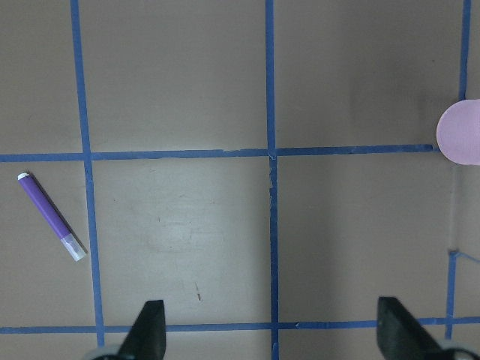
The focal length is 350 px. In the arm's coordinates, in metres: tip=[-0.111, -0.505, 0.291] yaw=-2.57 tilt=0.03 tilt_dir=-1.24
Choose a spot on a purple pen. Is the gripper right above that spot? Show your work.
Purple pen: pixel (31, 187)
Where the gripper would land: (251, 206)
Offset right in the image: about -0.286 m
Offset up in the image: about 0.034 m
Image right, in the arm's axes = (cos(yaw), sin(yaw)) = (cos(-2.57), sin(-2.57)) = (-0.841, -0.541)
Image up, in the arm's axes = (-sin(yaw), cos(yaw)) = (0.541, -0.841)
Move = offset right * image right + offset up * image up = -0.286 * (-0.841, -0.541) + 0.034 * (0.541, -0.841) = (0.259, 0.126) m
Target = tip + move = (-0.111, -0.505) + (0.259, 0.126) = (0.148, -0.379) m
Distance to move = sqrt(0.259^2 + 0.126^2) = 0.288 m
Lined up (within 0.02 m)? 0.288 >= 0.02, so no
